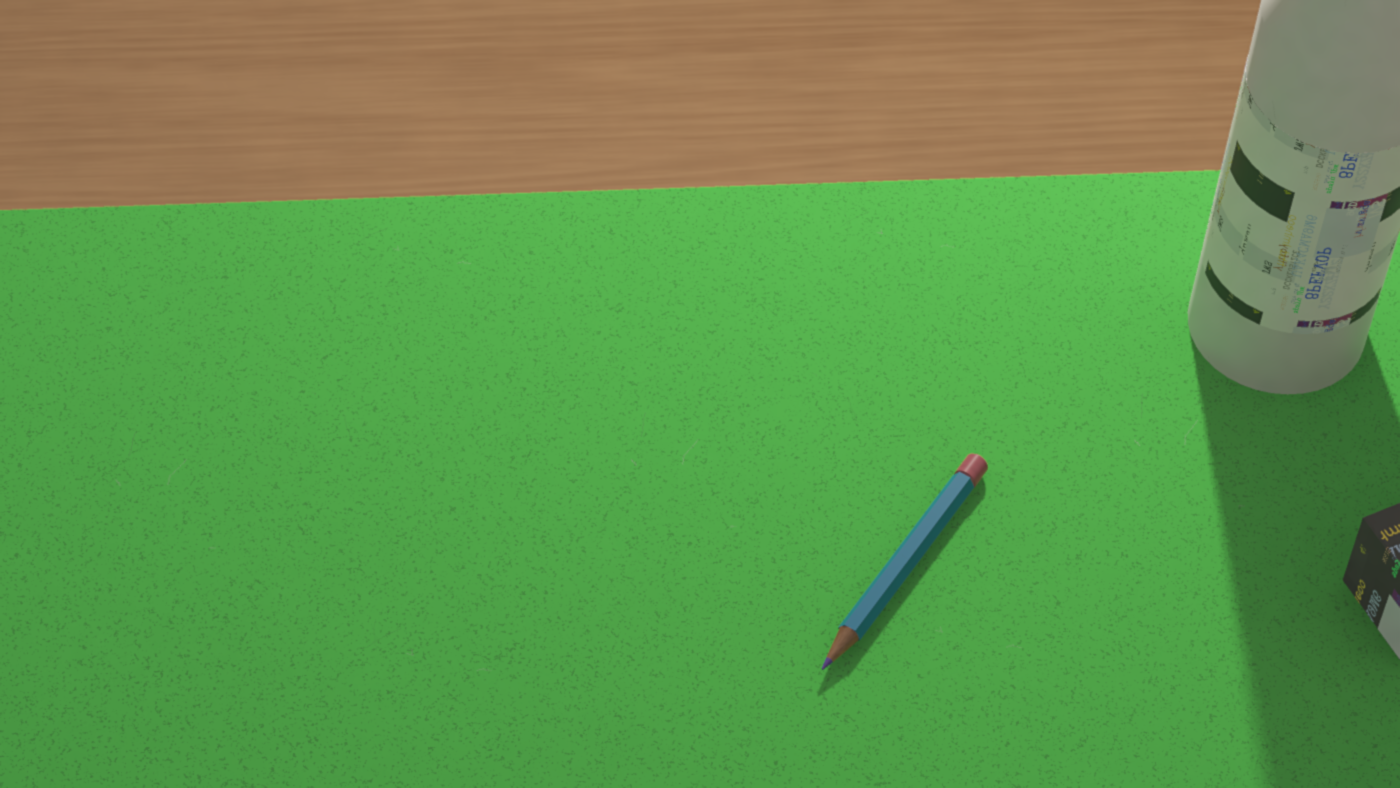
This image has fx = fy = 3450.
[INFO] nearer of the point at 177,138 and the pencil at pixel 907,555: the pencil at pixel 907,555
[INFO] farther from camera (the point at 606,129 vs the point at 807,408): the point at 606,129
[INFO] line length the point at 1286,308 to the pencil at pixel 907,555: 0.6 ft
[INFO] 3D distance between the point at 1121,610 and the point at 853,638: 0.4 ft
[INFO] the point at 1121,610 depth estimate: 4.5 ft
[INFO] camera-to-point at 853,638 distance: 4.4 ft
